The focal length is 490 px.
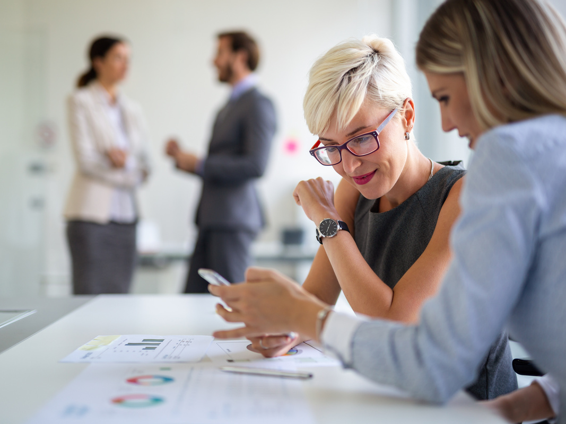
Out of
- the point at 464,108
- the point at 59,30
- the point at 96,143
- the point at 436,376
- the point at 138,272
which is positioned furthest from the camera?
the point at 59,30

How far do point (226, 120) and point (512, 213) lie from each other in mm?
1884

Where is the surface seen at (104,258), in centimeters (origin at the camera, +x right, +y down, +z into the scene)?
(-90, 23, 246)

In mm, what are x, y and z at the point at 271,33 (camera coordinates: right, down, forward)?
(-116, -1857, 5046)

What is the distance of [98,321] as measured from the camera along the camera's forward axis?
1.18 metres

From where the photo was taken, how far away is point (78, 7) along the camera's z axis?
495 centimetres

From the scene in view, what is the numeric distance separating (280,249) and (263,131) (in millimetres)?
2203

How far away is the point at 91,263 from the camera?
2407mm

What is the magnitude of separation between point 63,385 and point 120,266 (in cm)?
189

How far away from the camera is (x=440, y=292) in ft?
1.95

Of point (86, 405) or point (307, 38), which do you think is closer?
point (86, 405)

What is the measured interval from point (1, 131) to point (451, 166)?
12.2ft

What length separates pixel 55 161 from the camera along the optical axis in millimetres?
4945

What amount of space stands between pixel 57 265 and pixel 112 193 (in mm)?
2860

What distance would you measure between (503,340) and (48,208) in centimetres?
480

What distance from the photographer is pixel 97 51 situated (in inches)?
102

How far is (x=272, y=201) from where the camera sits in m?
5.04

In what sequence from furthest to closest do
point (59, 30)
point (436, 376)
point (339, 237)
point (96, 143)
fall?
point (59, 30)
point (96, 143)
point (339, 237)
point (436, 376)

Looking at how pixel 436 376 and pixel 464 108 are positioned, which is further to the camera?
pixel 464 108

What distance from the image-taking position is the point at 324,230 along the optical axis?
1.08 m

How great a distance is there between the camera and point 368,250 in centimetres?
124

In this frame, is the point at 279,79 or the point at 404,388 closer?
the point at 404,388

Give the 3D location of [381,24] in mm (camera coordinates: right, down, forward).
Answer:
(956, -1833, 4747)
